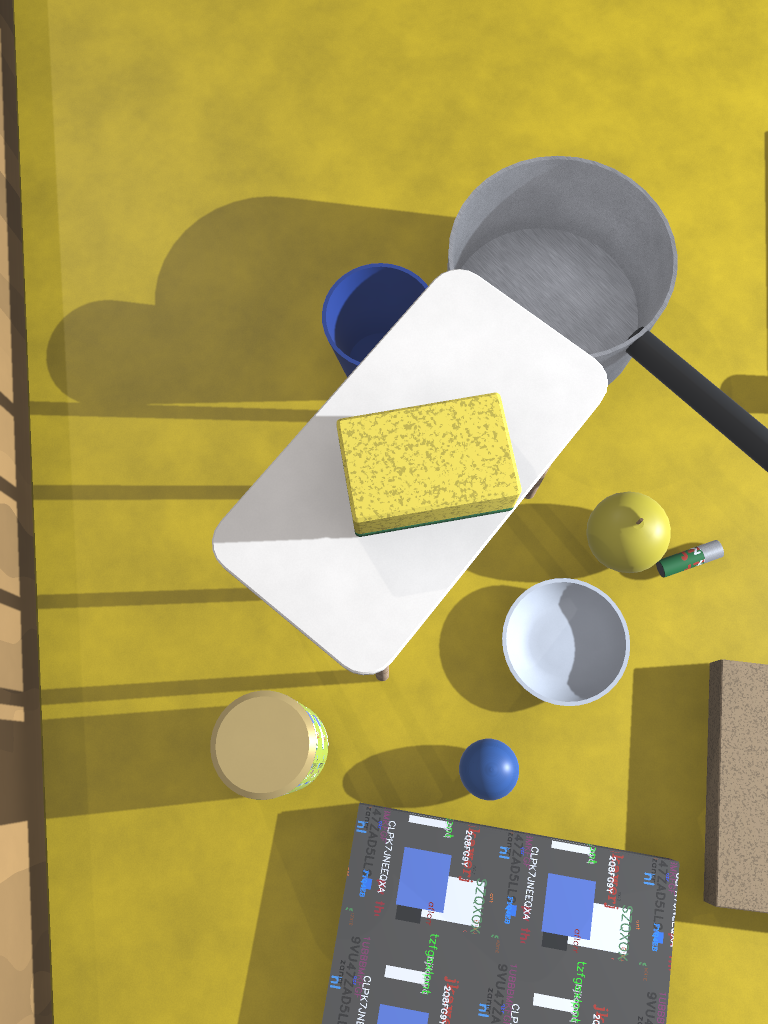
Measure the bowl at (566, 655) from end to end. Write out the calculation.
Real size: about 9.4 cm
Edges: (566, 578), (566, 705)
Apparent size = 705 - 578 = 127 px
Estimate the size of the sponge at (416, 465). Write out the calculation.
Real size: about 9.0 cm
Edges: (345, 478), (512, 449)
Apparent size = sqrt((512 - 345)^2 + (478 - 449)^2) = 169 px
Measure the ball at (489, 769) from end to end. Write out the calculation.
Real size: about 4.1 cm
Edges: (489, 739), (489, 799)
Apparent size = 799 - 739 = 60 px
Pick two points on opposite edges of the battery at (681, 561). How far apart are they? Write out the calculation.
Real size: about 5.3 cm
Edges: (658, 569), (722, 547)
Apparent size = sqrt((722 - 658)^2 + (569 - 547)^2) = 68 px
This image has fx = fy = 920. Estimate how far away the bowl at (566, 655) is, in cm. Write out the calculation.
Distance = focal length * real size / apparent size = 920 * 9.4 / 127 = 68.1 cm
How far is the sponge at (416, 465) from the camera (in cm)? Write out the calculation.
Distance = focal length * real size / apparent size = 920 * 9.0 / 169 = 49.0 cm
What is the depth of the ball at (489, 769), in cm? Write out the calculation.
Distance = focal length * real size / apparent size = 920 * 4.1 / 60 = 62.9 cm
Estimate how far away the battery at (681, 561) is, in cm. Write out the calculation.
Distance = focal length * real size / apparent size = 920 * 5.3 / 68 = 71.7 cm
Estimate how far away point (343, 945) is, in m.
0.63
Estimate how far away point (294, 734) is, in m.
0.57
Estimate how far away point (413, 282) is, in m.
0.69
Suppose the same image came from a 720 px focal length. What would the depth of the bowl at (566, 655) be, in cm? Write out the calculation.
Distance = focal length * real size / apparent size = 720 * 9.4 / 127 = 53.3 cm
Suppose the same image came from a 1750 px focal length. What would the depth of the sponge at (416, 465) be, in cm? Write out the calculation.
Distance = focal length * real size / apparent size = 1750 * 9.0 / 169 = 93.2 cm
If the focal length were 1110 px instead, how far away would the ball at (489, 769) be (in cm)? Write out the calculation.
Distance = focal length * real size / apparent size = 1110 * 4.1 / 60 = 75.8 cm
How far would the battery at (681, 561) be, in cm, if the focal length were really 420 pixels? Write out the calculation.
Distance = focal length * real size / apparent size = 420 * 5.3 / 68 = 32.7 cm
